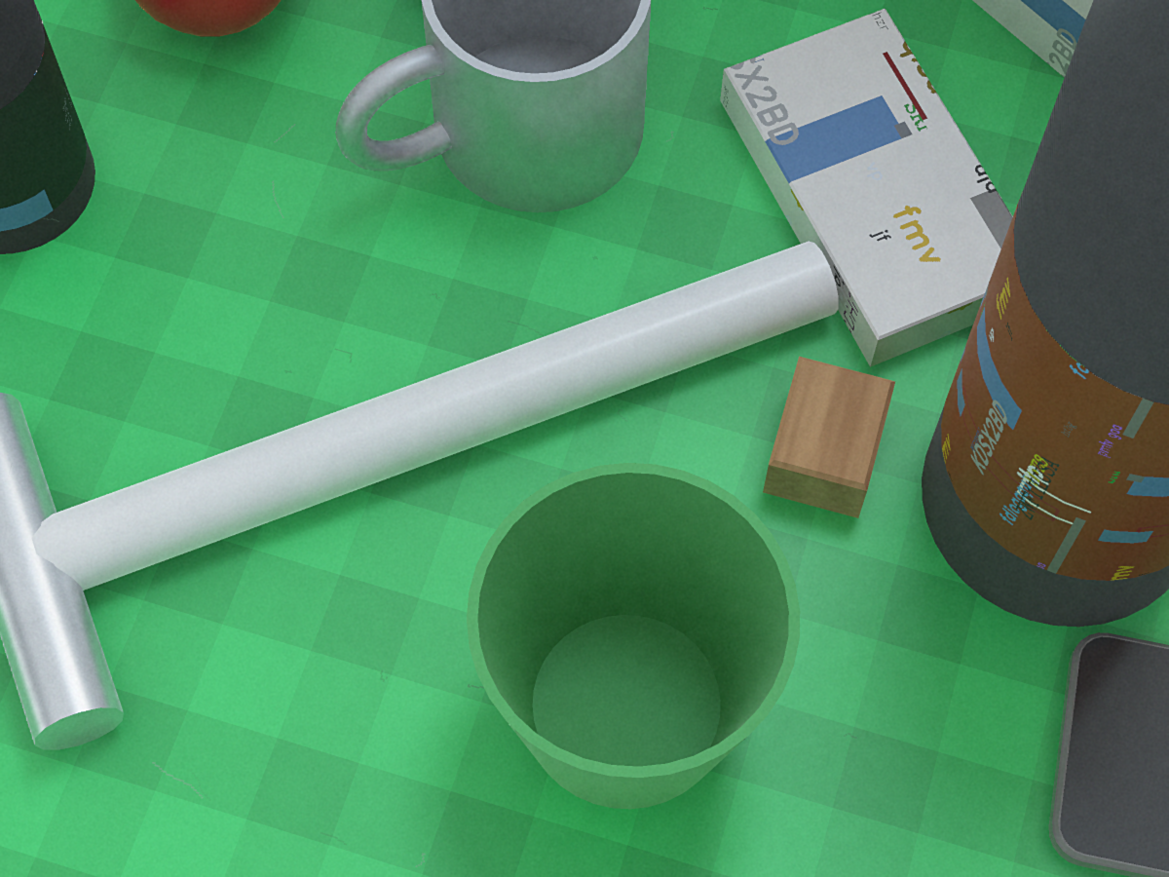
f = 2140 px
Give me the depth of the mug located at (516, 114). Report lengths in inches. 26.2 inches
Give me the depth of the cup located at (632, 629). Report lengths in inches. 25.7 inches
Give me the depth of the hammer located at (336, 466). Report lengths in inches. 25.8 inches
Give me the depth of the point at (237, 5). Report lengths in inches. 28.1 inches
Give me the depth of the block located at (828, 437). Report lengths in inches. 25.9 inches
